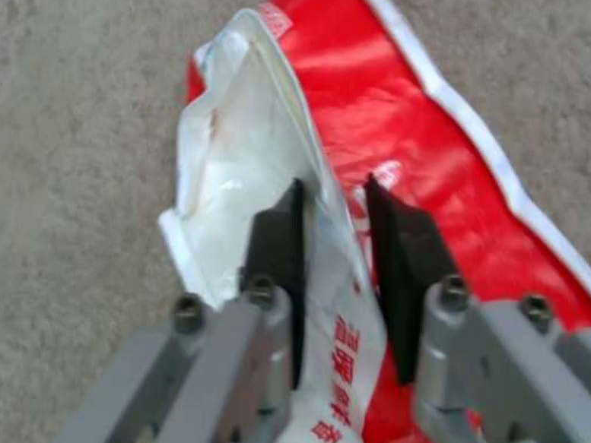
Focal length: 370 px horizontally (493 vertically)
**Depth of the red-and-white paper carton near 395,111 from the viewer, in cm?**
12.8 centimeters.

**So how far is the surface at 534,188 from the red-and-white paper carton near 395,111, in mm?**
49 millimeters.

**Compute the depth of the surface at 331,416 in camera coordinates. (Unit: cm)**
11.2 centimeters.

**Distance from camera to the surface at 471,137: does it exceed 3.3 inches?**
Yes.

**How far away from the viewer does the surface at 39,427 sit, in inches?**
4.9 inches.

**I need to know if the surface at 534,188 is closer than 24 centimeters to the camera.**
Yes.

